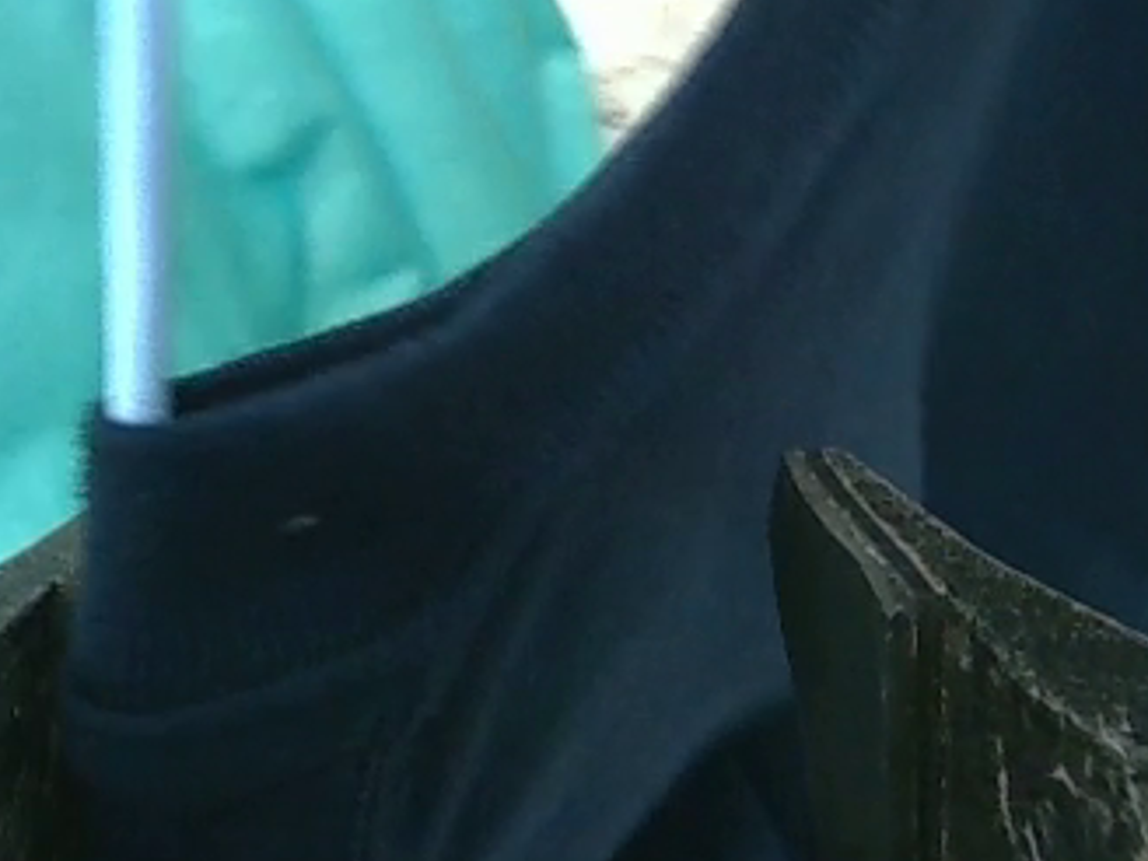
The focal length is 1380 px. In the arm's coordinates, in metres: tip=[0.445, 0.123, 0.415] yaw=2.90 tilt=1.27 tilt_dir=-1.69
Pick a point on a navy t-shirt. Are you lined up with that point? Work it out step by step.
Navy t-shirt: at (365, 505)
Where the gripper would land if lowered straight down: (499, 472)
Error right in the picture ~ 0.000 m
Error up in the picture ~ -0.010 m
Picture right, in the arm's axes = (cos(yaw), sin(yaw)) = (cos(2.90), sin(2.90)) = (-0.971, 0.239)
Picture up, in the arm's axes = (-sin(yaw), cos(yaw)) = (-0.239, -0.971)
Move = error right * picture right + error up * picture up = 0.000 * (-0.971, 0.239) + (-0.010) * (-0.239, -0.971) = (0.002, 0.010) m
Target = tip + move = (0.445, 0.123) + (0.002, 0.010) = (0.447, 0.133) m
Length of the move = sqrt(0.002**2 + 0.010**2) = 0.010 m
Lined up (within 0.02 m)? 0.010 < 0.02, so yes
